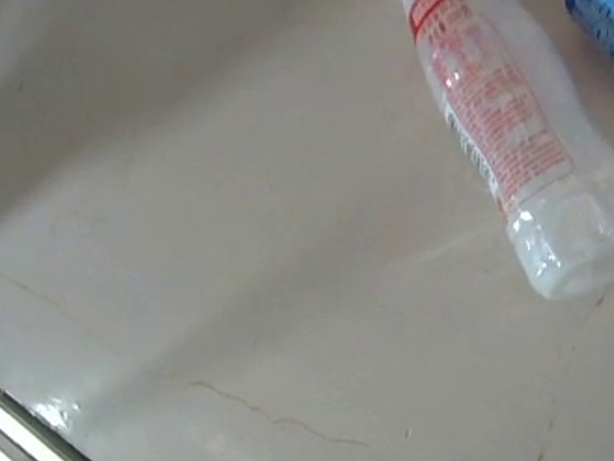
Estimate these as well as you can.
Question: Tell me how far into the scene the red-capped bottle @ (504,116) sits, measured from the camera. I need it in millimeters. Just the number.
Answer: 277

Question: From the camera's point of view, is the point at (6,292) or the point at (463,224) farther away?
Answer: point at (6,292)

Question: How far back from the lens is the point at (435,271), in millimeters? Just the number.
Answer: 332

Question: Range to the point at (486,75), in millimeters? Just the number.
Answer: 284

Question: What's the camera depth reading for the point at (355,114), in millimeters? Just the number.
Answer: 364

